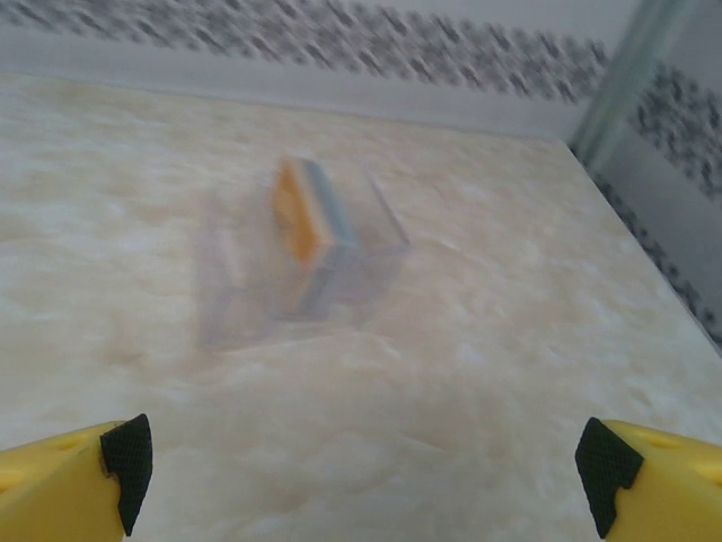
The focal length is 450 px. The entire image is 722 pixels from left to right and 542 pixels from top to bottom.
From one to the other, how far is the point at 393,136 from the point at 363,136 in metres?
0.034

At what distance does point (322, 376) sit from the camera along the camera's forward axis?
251 mm

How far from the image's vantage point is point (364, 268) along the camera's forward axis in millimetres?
321

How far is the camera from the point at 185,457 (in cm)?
20.8

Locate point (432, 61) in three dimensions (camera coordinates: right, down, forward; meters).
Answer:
(0.082, -0.247, 0.509)

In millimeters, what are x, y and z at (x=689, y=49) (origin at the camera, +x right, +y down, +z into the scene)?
(332, -229, 444)

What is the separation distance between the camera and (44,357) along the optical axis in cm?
23.4

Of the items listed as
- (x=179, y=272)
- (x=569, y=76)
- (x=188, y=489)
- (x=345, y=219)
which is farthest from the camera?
(x=569, y=76)

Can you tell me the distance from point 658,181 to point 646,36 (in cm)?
16.4

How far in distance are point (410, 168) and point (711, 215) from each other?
0.274 meters

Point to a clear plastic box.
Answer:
(226, 282)

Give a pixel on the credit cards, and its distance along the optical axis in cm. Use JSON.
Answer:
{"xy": [310, 220], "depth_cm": 24.0}

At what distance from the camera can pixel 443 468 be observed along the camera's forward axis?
0.223 m

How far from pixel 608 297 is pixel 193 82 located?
0.483 meters

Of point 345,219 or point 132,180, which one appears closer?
point 345,219

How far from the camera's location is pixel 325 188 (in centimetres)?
26.6

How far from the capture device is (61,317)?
0.832 ft

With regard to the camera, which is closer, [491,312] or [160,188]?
[491,312]

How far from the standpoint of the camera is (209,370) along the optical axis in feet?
0.797
